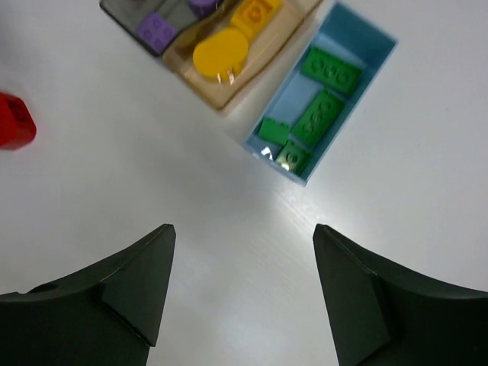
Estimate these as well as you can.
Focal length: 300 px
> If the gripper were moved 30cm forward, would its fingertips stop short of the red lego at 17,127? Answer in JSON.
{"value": false}
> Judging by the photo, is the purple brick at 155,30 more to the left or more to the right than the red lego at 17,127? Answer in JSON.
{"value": "right"}
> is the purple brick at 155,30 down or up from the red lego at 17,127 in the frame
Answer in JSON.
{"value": "up"}
